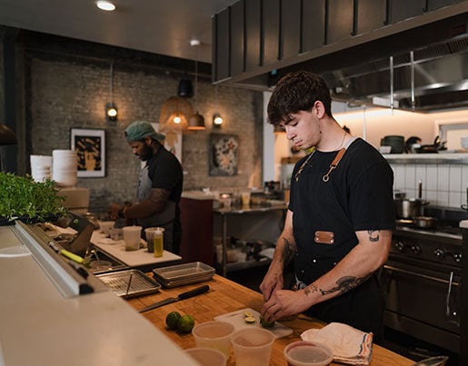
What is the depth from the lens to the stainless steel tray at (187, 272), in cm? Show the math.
Opposite edges: (152, 273), (215, 270)
Physical span parallel to the image plane ≈ 34.6 cm
Apparent span = √((215 - 152)² + (273 - 270)²) = 63 px
Focal length ≈ 390 px
Distance from the camera = focal length · physical span / apparent span = 390 · 34.6 / 63 = 214.2 cm
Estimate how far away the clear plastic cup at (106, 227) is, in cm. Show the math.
Opposite edges: (106, 221), (106, 236)
Physical span parallel to the image plane ≈ 13.0 cm
Apparent span = 236 - 221 = 15 px
Distance from the camera = focal length · physical span / apparent span = 390 · 13.0 / 15 = 338.0 cm
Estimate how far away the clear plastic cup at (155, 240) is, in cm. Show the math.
Opposite edges: (155, 227), (155, 257)
Physical span parallel to the image plane ≈ 19.8 cm
Apparent span = 257 - 227 = 30 px
Distance from the camera = focal length · physical span / apparent span = 390 · 19.8 / 30 = 257.4 cm
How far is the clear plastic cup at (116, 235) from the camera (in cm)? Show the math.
Opposite edges: (109, 234), (123, 234)
Physical span parallel to the image plane ≈ 10.7 cm
Apparent span = 123 - 109 = 14 px
Distance from the camera = focal length · physical span / apparent span = 390 · 10.7 / 14 = 298.1 cm
